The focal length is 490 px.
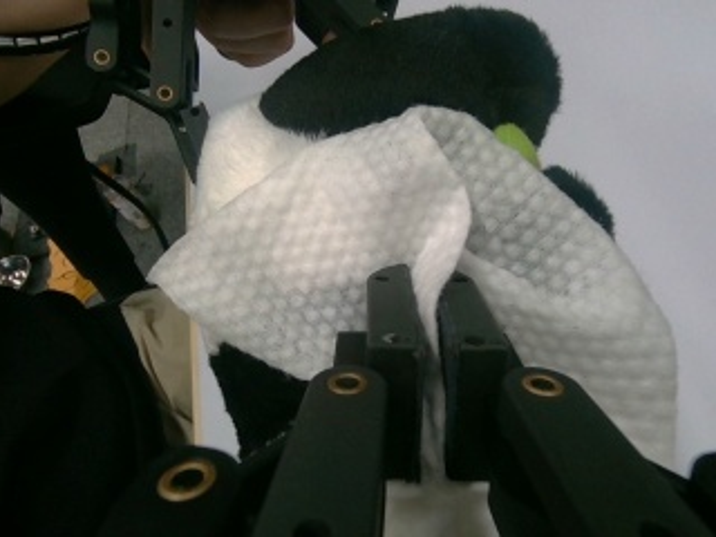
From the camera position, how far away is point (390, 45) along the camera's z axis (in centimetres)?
15.0

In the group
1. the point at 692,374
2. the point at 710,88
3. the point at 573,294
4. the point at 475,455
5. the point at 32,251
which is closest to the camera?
the point at 475,455

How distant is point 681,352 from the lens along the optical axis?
0.214 m

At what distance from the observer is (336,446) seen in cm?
5.7

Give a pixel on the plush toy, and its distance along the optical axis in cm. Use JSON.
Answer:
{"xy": [430, 68], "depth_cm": 14.6}

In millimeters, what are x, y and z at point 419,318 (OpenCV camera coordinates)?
(11, 9, 86)

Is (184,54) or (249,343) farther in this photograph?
(184,54)

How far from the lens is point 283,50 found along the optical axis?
236 mm

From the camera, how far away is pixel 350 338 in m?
0.088

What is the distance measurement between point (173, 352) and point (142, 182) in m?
1.147

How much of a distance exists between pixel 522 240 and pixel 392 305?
0.038 m

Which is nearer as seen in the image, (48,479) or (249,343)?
(249,343)

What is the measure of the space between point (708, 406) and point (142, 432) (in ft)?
1.081

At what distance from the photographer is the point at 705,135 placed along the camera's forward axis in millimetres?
272

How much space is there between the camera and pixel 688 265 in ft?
0.769

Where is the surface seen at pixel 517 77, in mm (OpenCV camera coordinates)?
(49, -58, 146)

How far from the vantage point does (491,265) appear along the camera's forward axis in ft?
0.353

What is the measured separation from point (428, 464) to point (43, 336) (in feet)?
1.167

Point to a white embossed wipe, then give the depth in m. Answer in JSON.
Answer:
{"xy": [363, 258], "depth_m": 0.111}
